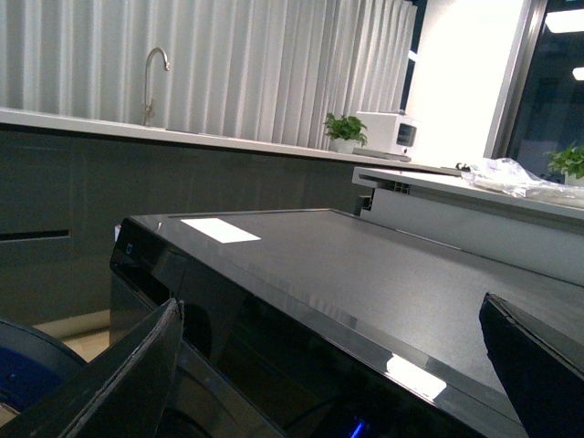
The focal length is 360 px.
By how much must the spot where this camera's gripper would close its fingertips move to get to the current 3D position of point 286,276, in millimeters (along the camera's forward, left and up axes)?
(334, 15, -42)

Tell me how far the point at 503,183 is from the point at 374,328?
0.544 meters

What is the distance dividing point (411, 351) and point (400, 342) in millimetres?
15

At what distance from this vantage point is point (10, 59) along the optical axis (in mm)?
1446

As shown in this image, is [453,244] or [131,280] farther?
[453,244]

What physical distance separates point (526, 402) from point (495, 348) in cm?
1.4

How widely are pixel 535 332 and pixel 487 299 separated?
16 millimetres

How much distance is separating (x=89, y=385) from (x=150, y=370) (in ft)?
0.051

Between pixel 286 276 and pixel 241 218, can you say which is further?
pixel 241 218

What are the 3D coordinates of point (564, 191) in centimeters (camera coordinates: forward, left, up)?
(64.6, -48.8, 5.8)

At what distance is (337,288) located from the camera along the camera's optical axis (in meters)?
0.421

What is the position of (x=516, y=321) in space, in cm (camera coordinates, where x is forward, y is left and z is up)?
(8.5, -5.3, -2.3)

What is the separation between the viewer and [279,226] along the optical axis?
2.262 ft

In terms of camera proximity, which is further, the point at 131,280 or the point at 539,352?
the point at 131,280

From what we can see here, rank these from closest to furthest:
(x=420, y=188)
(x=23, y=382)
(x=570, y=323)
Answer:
1. (x=570, y=323)
2. (x=23, y=382)
3. (x=420, y=188)

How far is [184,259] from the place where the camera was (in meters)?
0.460

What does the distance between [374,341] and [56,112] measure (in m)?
1.796

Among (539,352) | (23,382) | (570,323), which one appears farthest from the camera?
(23,382)

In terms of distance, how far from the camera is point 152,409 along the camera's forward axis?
0.277 ft

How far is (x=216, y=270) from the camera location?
1.371 feet

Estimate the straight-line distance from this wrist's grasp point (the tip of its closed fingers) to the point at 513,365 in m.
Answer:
0.049

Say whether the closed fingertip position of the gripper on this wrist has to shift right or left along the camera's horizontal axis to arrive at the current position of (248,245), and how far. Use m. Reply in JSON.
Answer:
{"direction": "left", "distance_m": 0.073}

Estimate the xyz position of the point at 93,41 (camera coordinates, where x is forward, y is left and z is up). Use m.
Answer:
(1.617, 0.896, 0.818)

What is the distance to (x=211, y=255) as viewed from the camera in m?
0.465

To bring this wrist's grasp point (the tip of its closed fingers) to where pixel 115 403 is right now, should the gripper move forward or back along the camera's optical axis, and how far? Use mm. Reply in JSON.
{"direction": "back", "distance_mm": 31}

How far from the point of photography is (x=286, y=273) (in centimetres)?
44.6

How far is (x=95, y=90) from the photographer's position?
1.667 m
